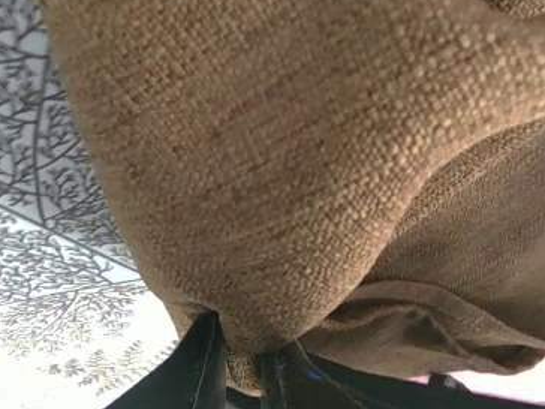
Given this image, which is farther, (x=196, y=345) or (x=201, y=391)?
(x=196, y=345)

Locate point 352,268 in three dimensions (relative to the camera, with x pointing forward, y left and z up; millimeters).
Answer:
(101, -14, -11)

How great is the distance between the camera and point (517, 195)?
16.4 cm

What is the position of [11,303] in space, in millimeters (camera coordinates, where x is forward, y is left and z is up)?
(135, 62, -23)

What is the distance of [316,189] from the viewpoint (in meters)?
0.089

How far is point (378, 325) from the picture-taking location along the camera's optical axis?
19.1cm

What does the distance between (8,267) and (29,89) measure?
0.051m

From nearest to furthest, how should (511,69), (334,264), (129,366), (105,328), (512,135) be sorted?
(511,69), (334,264), (512,135), (105,328), (129,366)

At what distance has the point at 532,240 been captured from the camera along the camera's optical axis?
0.188 metres

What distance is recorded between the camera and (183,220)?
0.319ft

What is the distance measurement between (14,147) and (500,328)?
18.6 cm

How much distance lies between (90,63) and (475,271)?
15.3cm

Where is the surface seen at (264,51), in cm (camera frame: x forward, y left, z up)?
(8.1, 0.1, 2.0)

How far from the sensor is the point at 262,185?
9.1 cm

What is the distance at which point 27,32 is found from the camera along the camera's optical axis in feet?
0.262

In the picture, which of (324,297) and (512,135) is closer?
(324,297)

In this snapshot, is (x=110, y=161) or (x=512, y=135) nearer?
(x=110, y=161)

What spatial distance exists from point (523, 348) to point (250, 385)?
158 millimetres

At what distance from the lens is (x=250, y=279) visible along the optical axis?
10.2 centimetres

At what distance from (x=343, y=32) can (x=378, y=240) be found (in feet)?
0.118

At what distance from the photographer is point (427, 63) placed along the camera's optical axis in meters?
0.076

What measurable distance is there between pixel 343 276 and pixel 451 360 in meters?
0.152

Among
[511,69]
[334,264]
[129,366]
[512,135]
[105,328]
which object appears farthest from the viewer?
[129,366]
